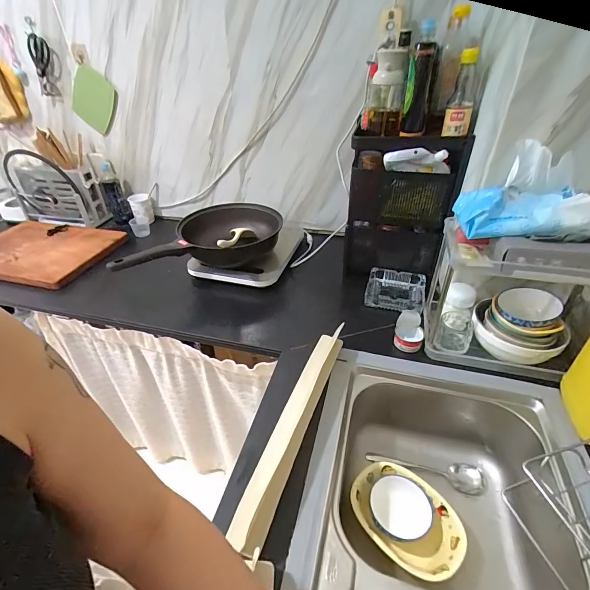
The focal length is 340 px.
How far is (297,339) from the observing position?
100.2 cm

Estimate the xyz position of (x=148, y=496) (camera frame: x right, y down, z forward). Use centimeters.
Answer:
(-13.0, 17.9, 30.1)

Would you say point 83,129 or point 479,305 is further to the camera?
point 83,129

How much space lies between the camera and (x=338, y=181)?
3.545 ft

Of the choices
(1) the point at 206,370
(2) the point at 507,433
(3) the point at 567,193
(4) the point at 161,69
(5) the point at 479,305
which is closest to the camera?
(3) the point at 567,193

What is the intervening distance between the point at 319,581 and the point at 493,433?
0.452m

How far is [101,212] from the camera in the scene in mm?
1295

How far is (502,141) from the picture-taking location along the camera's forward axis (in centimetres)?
63.4

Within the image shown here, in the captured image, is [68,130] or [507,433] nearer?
[507,433]

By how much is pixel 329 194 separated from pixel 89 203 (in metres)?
0.888

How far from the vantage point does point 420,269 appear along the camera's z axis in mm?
975

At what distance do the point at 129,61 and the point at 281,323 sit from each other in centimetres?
96.9

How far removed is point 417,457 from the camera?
0.770 meters

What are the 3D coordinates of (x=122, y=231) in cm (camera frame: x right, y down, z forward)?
(-63.3, -23.4, 123.2)

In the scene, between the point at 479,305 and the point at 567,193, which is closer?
the point at 567,193

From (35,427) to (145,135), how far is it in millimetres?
1278

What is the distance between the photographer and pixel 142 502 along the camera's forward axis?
0.295 metres

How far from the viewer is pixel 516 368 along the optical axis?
2.326 feet

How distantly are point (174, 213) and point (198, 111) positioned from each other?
383 millimetres

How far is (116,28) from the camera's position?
1.032 metres

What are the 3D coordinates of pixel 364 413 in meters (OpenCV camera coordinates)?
(0.160, 0.273, 0.797)

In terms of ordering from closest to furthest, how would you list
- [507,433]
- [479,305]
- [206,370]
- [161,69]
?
[507,433] → [479,305] → [206,370] → [161,69]

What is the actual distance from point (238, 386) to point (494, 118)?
2.844 feet
